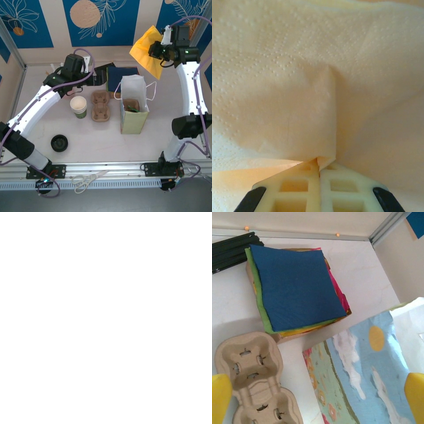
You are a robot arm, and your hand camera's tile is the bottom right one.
| the cardboard cup carrier seen at 252,375 along-axis offset from the fingertips | 18.5 cm |
| Up/down to aim the gripper at the black bar seen at 226,252 (camera frame) | up |
| the black bar seen at 226,252 forward separation from fingertips along the gripper's pointing direction | 35.8 cm |
| the black bar seen at 226,252 lateral offset from the jaws | 21.0 cm to the left |
